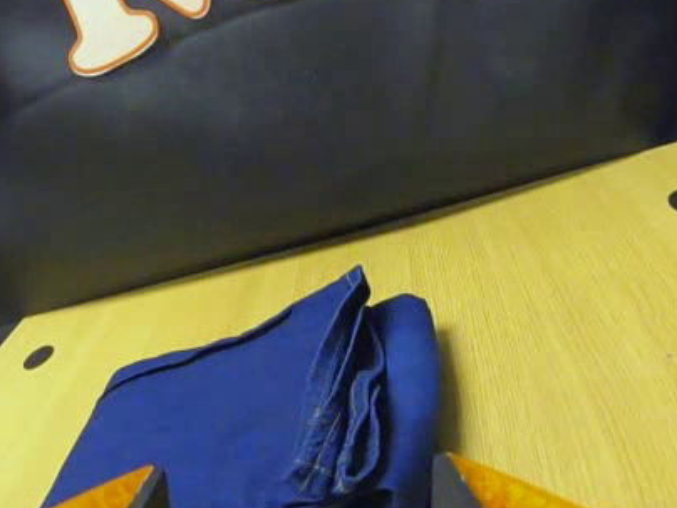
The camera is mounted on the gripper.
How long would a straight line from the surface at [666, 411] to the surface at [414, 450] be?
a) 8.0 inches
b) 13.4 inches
a
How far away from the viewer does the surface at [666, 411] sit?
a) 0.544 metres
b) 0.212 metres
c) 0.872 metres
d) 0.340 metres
d
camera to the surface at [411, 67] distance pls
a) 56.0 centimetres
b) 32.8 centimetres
a
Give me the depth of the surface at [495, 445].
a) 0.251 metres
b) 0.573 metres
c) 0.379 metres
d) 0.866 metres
c
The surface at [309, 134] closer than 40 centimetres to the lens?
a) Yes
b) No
b
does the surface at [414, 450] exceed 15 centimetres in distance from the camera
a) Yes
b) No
a
